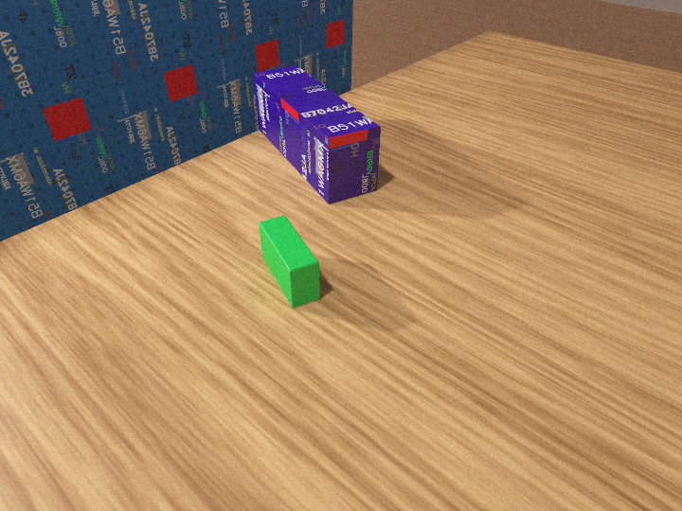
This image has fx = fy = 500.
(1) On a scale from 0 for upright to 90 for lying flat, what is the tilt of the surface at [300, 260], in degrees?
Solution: Approximately 89 degrees
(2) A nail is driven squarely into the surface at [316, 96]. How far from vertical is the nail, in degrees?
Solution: Approximately 0 degrees
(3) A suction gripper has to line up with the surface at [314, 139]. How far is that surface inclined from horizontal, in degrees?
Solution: Approximately 90 degrees
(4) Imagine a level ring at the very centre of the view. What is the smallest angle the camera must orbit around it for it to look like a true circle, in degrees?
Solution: Approximately 50 degrees
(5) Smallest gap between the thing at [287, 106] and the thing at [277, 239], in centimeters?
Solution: Approximately 7.0 cm
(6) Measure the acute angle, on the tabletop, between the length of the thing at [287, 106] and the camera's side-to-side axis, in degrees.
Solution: Approximately 62 degrees
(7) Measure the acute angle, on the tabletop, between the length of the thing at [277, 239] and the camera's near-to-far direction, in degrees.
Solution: Approximately 27 degrees
